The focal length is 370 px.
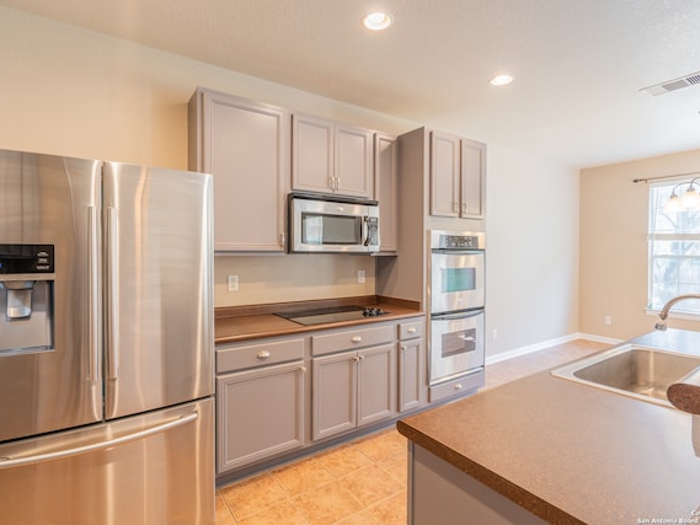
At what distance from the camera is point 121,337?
1623 millimetres

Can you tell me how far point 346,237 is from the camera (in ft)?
9.27

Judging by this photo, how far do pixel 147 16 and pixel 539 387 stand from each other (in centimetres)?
268

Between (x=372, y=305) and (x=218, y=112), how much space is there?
6.57 ft

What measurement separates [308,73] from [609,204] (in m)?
5.01

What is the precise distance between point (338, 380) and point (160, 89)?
2.28m

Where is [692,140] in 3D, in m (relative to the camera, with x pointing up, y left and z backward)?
(1.42, -3.99, -4.28)

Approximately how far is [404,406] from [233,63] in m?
2.85

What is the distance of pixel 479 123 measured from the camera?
3787 mm

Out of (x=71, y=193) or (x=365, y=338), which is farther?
(x=365, y=338)

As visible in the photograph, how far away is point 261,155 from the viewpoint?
8.10 ft

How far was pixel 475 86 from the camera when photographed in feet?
9.53

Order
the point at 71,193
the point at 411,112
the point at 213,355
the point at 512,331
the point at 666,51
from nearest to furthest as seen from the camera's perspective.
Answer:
the point at 71,193
the point at 213,355
the point at 666,51
the point at 411,112
the point at 512,331

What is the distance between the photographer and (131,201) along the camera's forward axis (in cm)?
165

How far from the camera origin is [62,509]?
1511 millimetres

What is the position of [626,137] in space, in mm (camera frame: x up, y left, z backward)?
(1426, -3143, -4161)

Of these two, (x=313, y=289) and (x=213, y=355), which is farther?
(x=313, y=289)

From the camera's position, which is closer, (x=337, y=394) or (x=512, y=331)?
(x=337, y=394)

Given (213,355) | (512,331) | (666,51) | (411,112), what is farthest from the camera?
(512,331)

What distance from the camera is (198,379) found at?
184 cm

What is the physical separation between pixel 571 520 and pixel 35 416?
185 cm

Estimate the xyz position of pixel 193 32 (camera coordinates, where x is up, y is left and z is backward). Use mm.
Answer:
(1386, 941, -2203)

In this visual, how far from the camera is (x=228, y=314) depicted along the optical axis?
2639 millimetres
